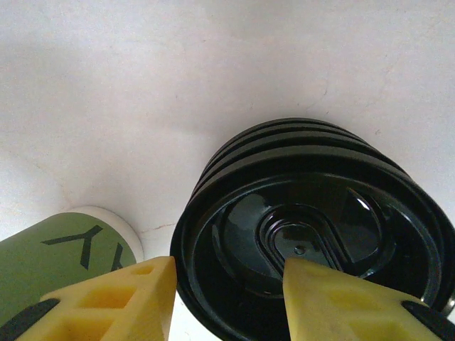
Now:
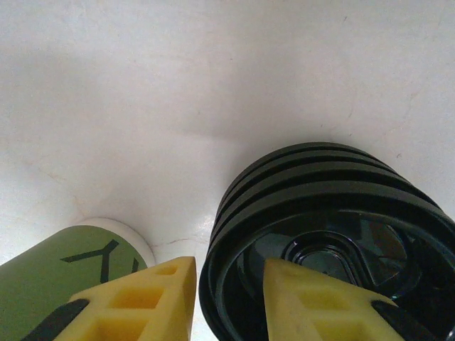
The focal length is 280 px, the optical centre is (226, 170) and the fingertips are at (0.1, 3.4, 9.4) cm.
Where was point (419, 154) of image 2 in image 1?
[398, 129]
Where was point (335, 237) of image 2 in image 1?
[309, 211]
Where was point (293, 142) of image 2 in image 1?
[270, 119]
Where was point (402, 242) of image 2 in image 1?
[376, 218]
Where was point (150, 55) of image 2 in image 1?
[125, 40]
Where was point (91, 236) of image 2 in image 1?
[75, 222]
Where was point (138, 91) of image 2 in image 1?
[116, 78]
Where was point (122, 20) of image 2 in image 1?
[96, 6]
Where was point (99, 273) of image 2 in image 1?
[79, 256]
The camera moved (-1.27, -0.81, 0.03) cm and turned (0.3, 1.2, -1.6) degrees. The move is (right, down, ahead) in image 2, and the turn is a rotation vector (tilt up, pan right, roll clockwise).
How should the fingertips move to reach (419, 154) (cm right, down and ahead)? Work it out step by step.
In image 1: (398, 129)
Lens distortion: small
Without the rotation = (398, 129) rotated by (-0.3, -1.2, 1.6) degrees = (391, 136)
Parallax in x = 391 - 419 = -28 px
Pixels from centre = 391 - 226 = 165 px
Depth = (focal length * move right - pixels from centre * move ahead) / parallax = (280 * (-1.27) - 165 * 0.03) / (-28) = (-355.6 - 4.95) / (-28) = -360.55 / (-28) = 12.9 cm
Right of the camera = (x - centre x) * depth / focal length = (419 - 226) * 12.9 / 280 = 8.9 cm
Down from the camera = (y - centre y) * depth / focal length = (154 - 170) * 12.9 / 280 = -0.7 cm
Offset = (right, down, depth) - fingertips = (8.9, -0.7, 12.9) - (0.1, 3.4, 9.4) = (8.8, -4.1, 3.5) cm
Would the fingertips close on that exact spot? no
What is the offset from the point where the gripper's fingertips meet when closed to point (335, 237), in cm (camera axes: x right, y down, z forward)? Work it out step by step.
In image 1: (309, 211)
Lens distortion: small
Without the rotation = (309, 211) rotated by (-0.3, -1.2, 1.6) degrees = (302, 214)
Parallax in x = 302 - 335 = -33 px
Pixels from centre = 302 - 226 = 76 px
Depth = (focal length * move right - pixels from centre * move ahead) / parallax = (280 * (-1.27) - 76 * 0.03) / (-33) = (-355.6 - 2.28) / (-33) = -357.88 / (-33) = 10.8 cm
Right of the camera = (x - centre x) * depth / focal length = (335 - 226) * 10.8 / 280 = 4.2 cm
Down from the camera = (y - centre y) * depth / focal length = (237 - 170) * 10.8 / 280 = 2.6 cm
Offset = (right, down, depth) - fingertips = (4.2, 2.6, 10.8) - (0.1, 3.4, 9.4) = (4.1, -0.8, 1.4) cm
Would the fingertips close on that exact spot? no
